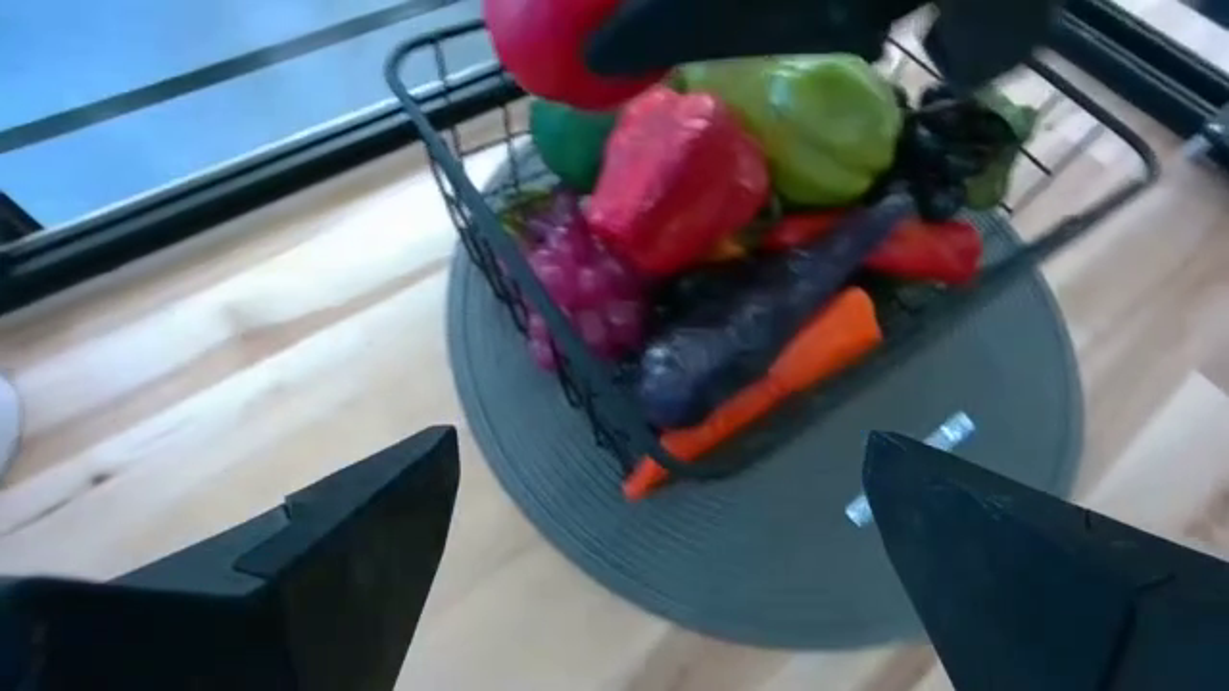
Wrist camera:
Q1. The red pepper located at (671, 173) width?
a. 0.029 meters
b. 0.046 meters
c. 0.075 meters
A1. c.

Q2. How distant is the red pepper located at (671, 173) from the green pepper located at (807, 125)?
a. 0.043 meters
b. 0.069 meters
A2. b.

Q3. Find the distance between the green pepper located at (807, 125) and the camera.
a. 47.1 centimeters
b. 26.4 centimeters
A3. b.

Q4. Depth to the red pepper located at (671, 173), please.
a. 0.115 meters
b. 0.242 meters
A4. b.

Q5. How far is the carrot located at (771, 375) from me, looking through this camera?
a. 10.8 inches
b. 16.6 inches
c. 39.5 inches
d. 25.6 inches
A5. a.

